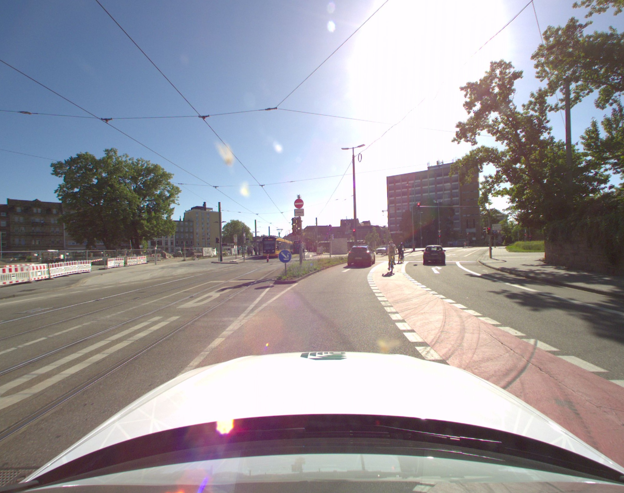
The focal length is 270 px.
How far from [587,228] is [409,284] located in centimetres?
947

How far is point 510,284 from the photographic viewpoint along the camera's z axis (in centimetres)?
1040

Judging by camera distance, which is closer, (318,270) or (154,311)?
(154,311)

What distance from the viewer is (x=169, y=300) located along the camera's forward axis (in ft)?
28.1

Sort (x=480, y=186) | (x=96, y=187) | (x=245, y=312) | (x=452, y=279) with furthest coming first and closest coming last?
(x=96, y=187) > (x=480, y=186) > (x=452, y=279) > (x=245, y=312)

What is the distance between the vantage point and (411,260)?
2518 cm

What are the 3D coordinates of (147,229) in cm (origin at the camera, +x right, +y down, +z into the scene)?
(-3131, -322, 5327)

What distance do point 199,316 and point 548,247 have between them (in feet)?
74.5

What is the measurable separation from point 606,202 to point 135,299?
2046 centimetres

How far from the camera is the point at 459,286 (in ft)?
33.0

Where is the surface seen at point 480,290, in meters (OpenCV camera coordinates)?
(5.67, 1.47, 9.07)

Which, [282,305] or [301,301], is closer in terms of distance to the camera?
[282,305]

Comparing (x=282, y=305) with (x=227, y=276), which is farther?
(x=227, y=276)

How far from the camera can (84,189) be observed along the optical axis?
48.2 meters

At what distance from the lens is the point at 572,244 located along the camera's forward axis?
14.3 meters

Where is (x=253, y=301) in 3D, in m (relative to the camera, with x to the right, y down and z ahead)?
(-1.69, 1.58, 8.03)

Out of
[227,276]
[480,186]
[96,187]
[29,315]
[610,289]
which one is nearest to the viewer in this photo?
[29,315]

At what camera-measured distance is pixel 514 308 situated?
6.56m

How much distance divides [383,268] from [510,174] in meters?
12.1

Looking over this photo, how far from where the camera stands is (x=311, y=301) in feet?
25.7

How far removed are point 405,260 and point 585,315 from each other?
68.9 feet

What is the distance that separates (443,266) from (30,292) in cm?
2257

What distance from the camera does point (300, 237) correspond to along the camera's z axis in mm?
36078
